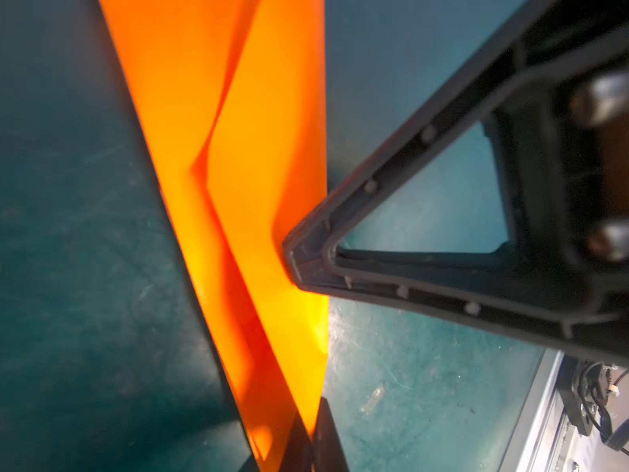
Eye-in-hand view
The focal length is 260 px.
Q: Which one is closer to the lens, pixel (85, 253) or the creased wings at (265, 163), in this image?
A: pixel (85, 253)
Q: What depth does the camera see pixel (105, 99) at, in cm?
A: 7.1
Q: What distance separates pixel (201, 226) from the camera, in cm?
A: 7.8
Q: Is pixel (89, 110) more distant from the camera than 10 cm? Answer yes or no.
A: no
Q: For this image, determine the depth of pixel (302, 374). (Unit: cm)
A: 9.1
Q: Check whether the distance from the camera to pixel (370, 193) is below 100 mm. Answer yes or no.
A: yes
